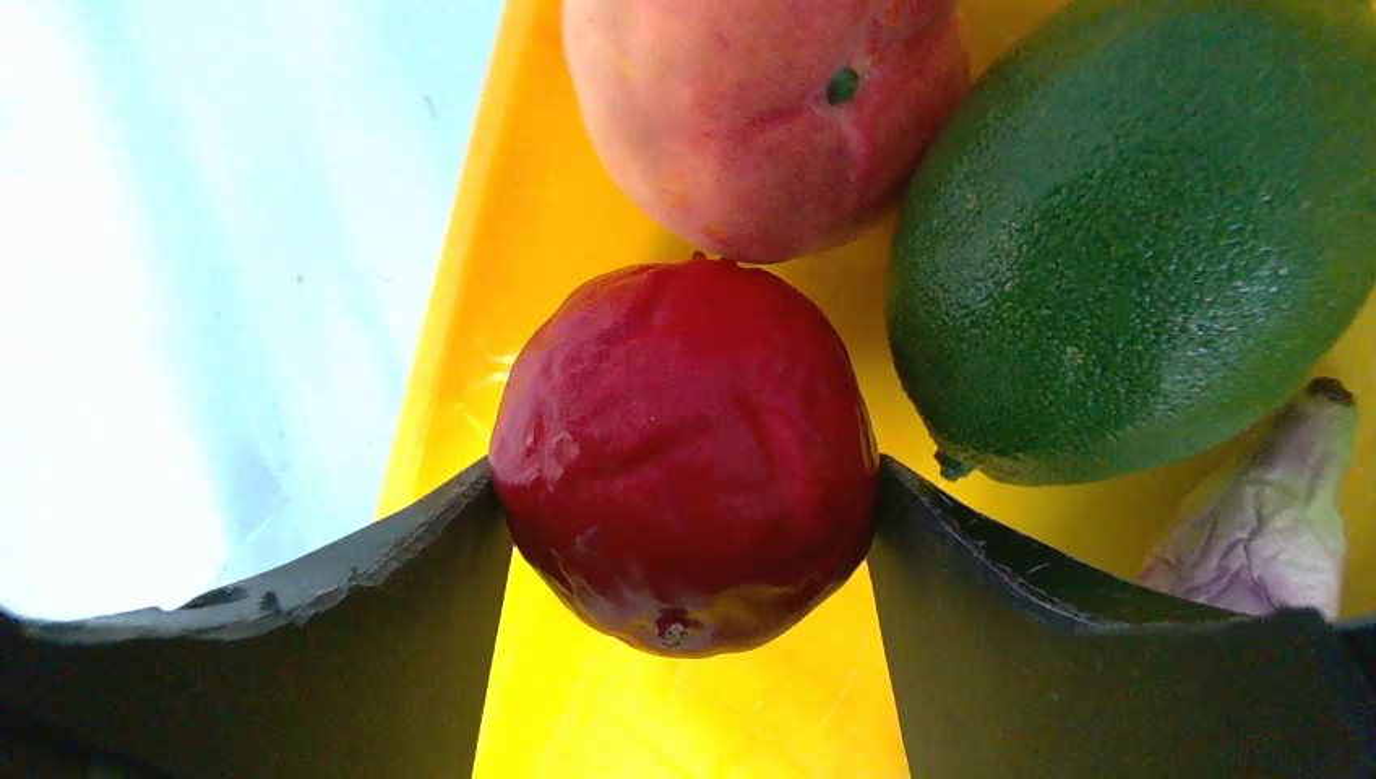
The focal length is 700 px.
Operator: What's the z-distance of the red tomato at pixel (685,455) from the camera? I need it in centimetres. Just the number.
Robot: 10.6
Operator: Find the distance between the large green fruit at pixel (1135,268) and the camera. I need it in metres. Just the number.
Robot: 0.091
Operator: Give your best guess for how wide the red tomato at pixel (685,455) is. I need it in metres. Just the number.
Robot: 0.064
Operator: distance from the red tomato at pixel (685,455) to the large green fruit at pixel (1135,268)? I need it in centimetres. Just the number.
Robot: 6.6
